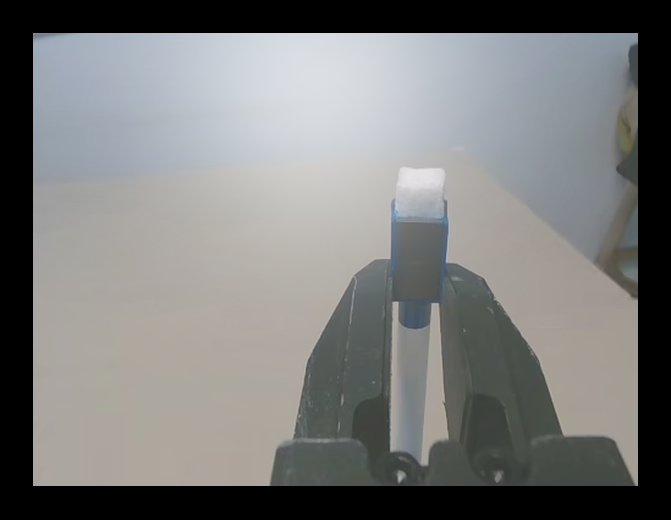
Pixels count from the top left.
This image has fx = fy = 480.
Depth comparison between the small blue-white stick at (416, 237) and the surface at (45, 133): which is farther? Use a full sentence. Measured from the camera, the farther of the small blue-white stick at (416, 237) and the surface at (45, 133) is the surface at (45, 133).
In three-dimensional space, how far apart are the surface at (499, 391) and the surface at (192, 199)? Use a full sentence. Taking depth into account, the surface at (499, 391) and the surface at (192, 199) are 817 millimetres apart.
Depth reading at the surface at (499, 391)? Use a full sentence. The photo places the surface at (499, 391) at a depth of 79 millimetres.
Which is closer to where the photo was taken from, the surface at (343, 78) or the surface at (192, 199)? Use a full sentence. Weighing the surface at (343, 78) against the surface at (192, 199) for camera distance, the nearer is the surface at (192, 199).
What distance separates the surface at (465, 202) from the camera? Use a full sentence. The camera depth at the surface at (465, 202) is 731 millimetres.
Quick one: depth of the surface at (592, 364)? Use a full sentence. In this image, the depth of the surface at (592, 364) is roughly 400 millimetres.
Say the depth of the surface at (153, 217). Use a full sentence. The depth of the surface at (153, 217) is 781 millimetres.
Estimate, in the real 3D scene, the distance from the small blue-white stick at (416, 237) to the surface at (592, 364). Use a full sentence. Going straight from the small blue-white stick at (416, 237) to the surface at (592, 364) covers 365 millimetres.
